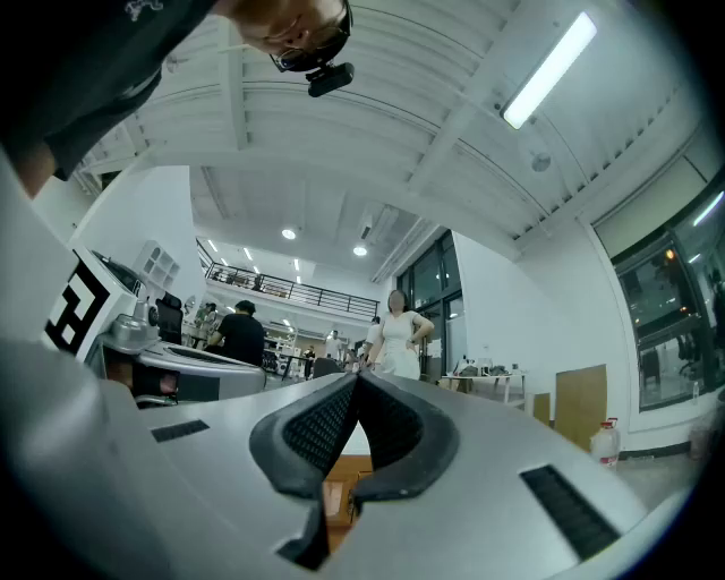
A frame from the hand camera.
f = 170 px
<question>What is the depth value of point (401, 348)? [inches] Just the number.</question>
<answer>53.4</answer>
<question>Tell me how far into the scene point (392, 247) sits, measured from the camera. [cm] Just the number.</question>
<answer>639.0</answer>
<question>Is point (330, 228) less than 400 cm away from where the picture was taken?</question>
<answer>No</answer>
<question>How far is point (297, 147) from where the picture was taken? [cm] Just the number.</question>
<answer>135.7</answer>
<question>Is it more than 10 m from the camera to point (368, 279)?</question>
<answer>No</answer>
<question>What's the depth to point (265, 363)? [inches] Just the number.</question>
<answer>200.6</answer>
